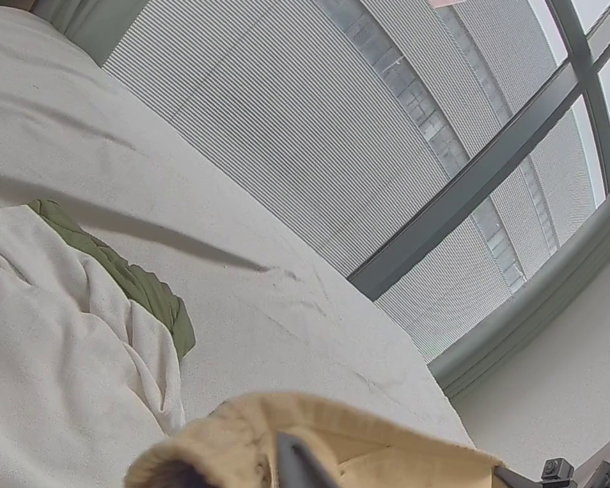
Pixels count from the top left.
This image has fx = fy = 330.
### How far from the camera would you say point x=554, y=272 is?
1604mm

### Work out how far point x=277, y=0 is from the camera's viewpoint.
959mm

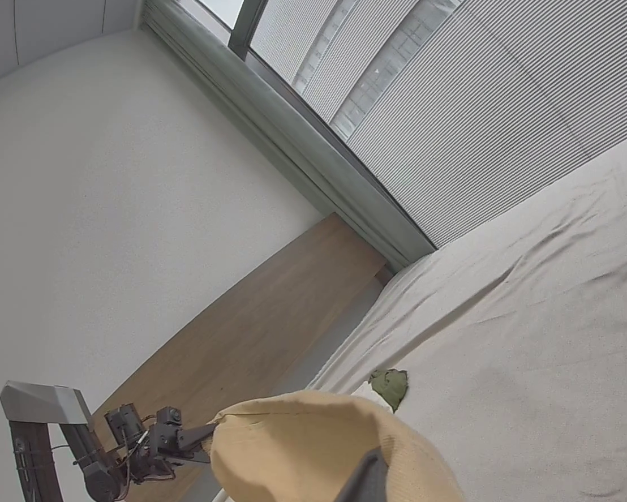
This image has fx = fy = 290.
### How far from the camera would you say point x=522, y=115 is?
869mm

### Work out how far point x=367, y=384 is from the camera's viewpoint.
595mm

